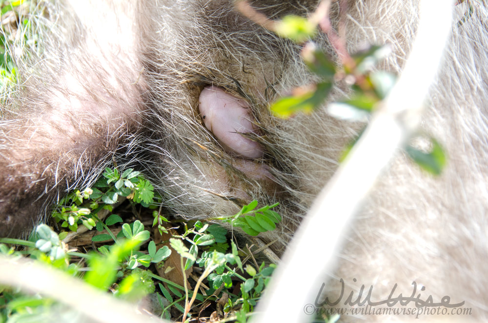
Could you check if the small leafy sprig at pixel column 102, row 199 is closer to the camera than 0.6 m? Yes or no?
yes

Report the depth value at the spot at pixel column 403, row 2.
approximately 0.227 m

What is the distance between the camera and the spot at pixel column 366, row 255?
approximately 0.203 m

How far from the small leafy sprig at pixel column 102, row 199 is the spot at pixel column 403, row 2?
approximately 0.171 m

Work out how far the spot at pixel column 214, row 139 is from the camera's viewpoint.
approximately 0.245 m

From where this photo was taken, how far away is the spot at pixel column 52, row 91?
approximately 0.252 m

